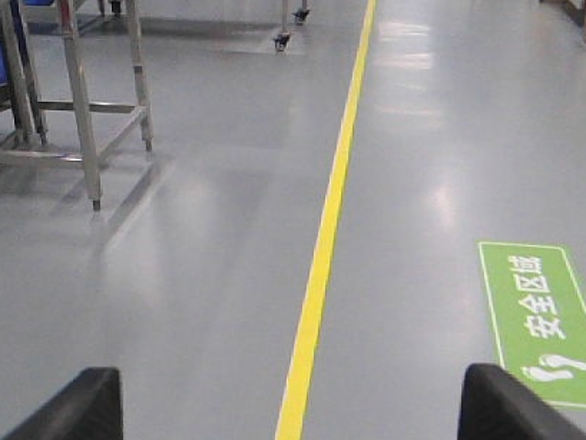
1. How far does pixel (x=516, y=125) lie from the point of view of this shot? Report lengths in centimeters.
roughly 335.2 centimeters
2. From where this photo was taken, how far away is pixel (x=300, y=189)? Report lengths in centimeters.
roughly 269.8 centimeters
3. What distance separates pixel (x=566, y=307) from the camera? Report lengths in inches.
roughly 79.4 inches
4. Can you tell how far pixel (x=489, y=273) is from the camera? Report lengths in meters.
roughly 2.175 meters
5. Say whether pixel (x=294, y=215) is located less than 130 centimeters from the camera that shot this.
nope
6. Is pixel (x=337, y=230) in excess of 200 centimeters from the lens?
yep
